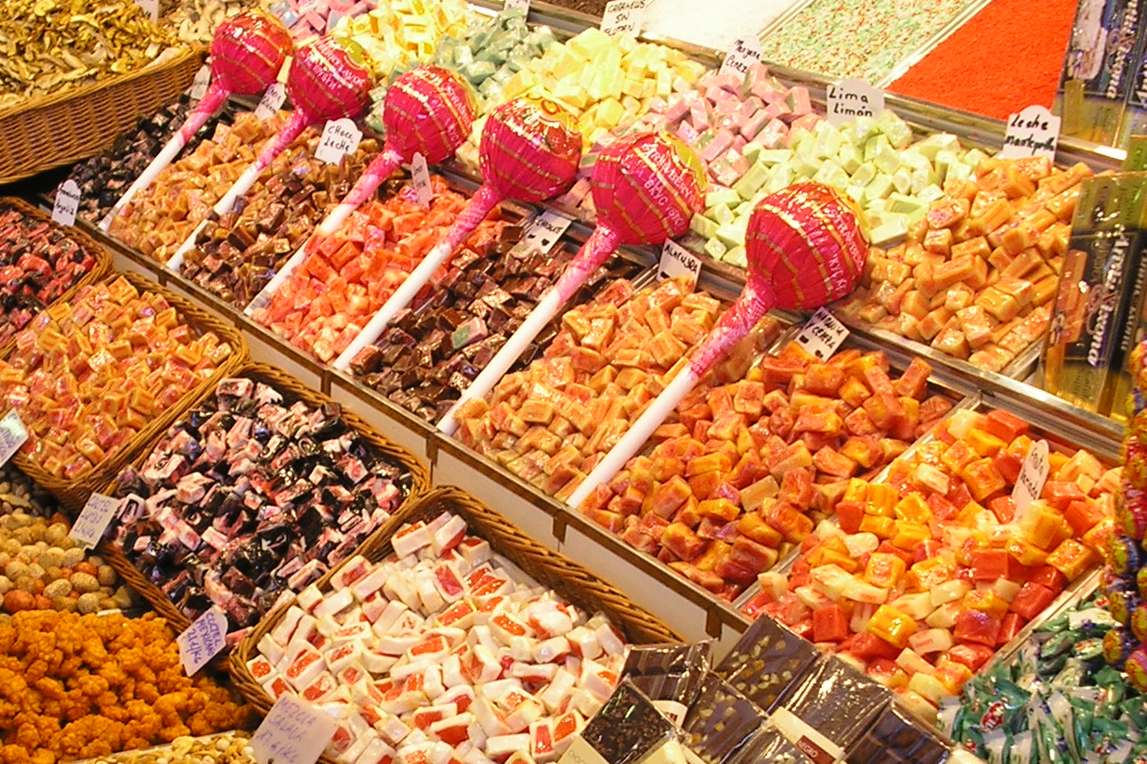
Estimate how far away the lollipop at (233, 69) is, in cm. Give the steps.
Edges: (236, 15), (108, 230)
Actual span ≈ 31.5 cm
Apparent span = sqrt((236 - 108)^2 + (230 - 15)^2) = 250 px
Focal length ≈ 2310 px
Distance = focal length * actual span / apparent span = 2310 * 31.5 / 250 = 291.1 cm
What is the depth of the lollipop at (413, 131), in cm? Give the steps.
Edges: (415, 68), (256, 313)
Actual span ≈ 29.7 cm
Apparent span = sqrt((415 - 256)^2 + (313 - 68)^2) = 292 px
Distance = focal length * actual span / apparent span = 2310 * 29.7 / 292 = 235.0 cm
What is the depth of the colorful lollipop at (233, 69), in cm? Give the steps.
Edges: (238, 14), (107, 231)
Actual span ≈ 32.0 cm
Apparent span = sqrt((238 - 107)^2 + (231 - 14)^2) = 253 px
Distance = focal length * actual span / apparent span = 2310 * 32.0 / 253 = 292.2 cm
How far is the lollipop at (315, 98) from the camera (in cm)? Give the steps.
Edges: (167, 264), (373, 85)
Actual span ≈ 32.2 cm
Apparent span = sqrt((373 - 167)^2 + (264 - 85)^2) = 273 px
Distance = focal length * actual span / apparent span = 2310 * 32.2 / 273 = 272.5 cm
